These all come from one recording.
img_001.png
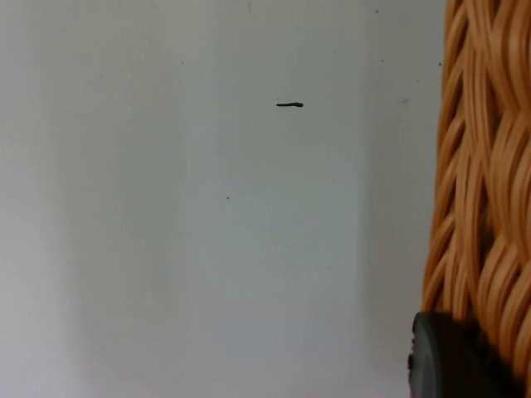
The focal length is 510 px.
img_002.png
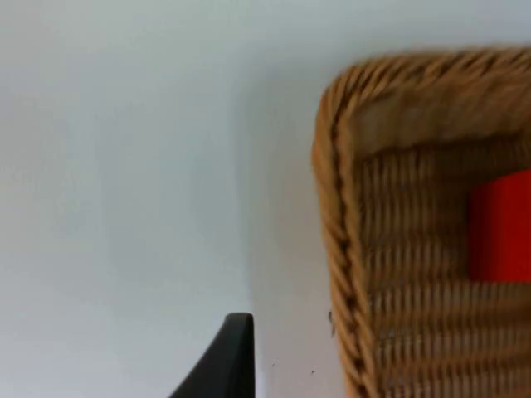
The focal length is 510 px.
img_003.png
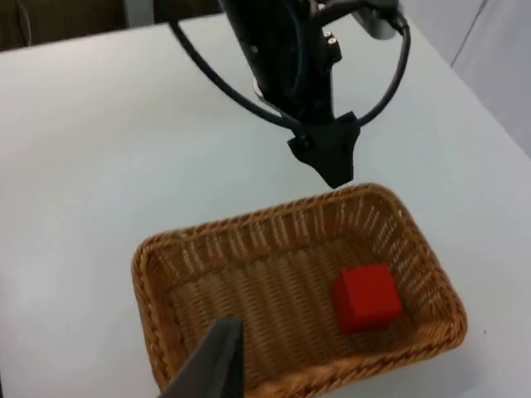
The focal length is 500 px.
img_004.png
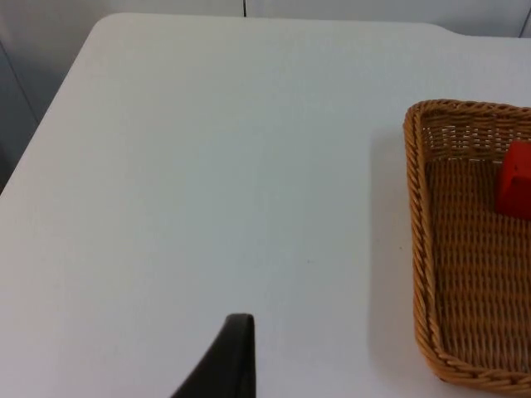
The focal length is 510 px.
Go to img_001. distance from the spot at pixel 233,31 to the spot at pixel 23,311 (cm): 16.2
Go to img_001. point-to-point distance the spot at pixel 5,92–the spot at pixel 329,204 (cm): 16.2
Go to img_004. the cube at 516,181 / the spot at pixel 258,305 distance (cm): 25.1
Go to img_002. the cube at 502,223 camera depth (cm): 23.9
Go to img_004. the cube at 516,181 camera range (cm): 45.1
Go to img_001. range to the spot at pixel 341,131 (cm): 26.9
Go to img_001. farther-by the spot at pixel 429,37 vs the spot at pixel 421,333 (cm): 14.5
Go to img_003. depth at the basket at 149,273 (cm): 48.2
